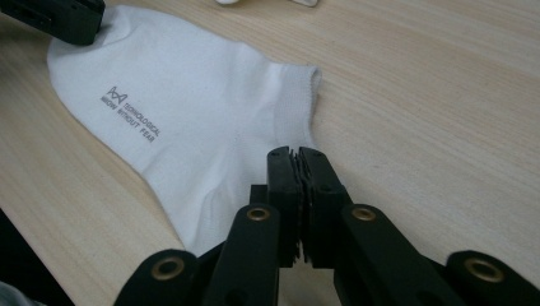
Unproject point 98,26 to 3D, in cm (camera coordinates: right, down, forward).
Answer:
(-9.9, -7.4, 16.0)

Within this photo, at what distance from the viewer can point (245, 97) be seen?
13.5cm

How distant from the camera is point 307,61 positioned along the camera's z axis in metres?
0.141

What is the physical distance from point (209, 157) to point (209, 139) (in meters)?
0.014

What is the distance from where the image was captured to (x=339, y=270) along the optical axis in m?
0.071

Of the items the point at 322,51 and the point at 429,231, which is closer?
the point at 429,231

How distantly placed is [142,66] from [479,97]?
168 mm

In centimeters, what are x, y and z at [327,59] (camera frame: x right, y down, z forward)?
(3.0, -4.7, 14.0)

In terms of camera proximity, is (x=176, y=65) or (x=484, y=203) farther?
(x=176, y=65)

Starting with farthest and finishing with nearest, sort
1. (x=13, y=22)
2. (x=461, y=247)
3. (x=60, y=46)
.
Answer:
1. (x=13, y=22)
2. (x=60, y=46)
3. (x=461, y=247)

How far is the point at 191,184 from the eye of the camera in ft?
0.400

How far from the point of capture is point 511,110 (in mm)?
116

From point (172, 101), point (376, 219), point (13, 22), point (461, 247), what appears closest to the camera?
point (376, 219)

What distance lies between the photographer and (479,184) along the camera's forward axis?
10.6 centimetres

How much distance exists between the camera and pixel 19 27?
0.617 feet

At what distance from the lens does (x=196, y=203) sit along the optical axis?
0.113m

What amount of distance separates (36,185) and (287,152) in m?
0.128

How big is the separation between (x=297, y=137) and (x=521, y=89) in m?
0.102

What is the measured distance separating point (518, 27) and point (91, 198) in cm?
21.7

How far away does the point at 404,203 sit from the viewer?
0.107 m

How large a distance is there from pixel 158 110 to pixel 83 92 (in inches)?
1.93

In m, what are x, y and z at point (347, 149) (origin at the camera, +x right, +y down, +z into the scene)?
(0.033, -0.001, 0.119)
